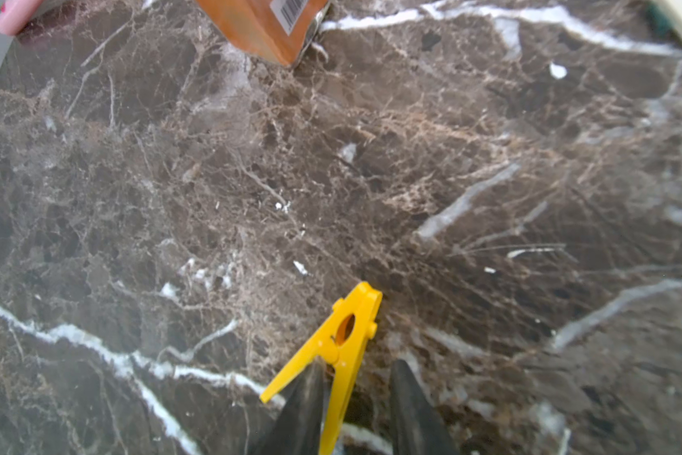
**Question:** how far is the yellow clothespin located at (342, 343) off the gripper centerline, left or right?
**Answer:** 0.5 centimeters left

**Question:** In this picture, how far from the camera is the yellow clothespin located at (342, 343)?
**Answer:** 9.6 centimeters

